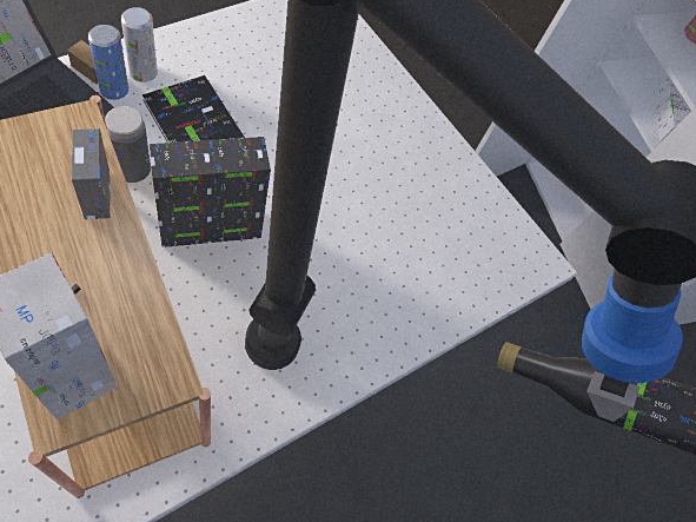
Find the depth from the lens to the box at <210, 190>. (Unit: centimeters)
Roughly 89.0 cm.
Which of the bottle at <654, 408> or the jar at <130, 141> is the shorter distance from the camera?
Looks like the bottle.
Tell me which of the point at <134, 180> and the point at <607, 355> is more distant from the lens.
I'd go with the point at <134, 180>.
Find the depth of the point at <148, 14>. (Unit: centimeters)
Depth: 106.0 cm.
